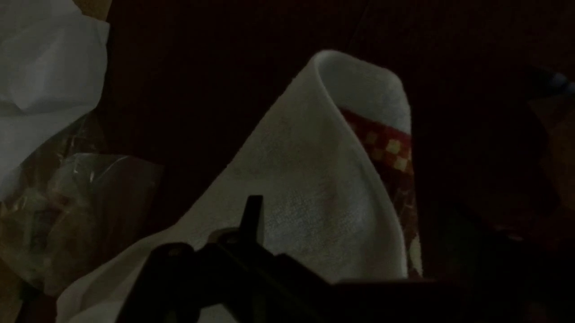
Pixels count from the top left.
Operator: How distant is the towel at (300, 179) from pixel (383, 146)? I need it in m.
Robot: 0.05 meters.
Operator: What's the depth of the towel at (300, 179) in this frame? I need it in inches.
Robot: 8 inches.
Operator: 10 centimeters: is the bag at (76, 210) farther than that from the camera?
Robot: Yes.
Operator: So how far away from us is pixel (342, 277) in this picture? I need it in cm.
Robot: 20 centimeters.
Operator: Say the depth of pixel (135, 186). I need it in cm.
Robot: 24 centimeters.
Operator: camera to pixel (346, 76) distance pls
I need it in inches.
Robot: 7 inches.
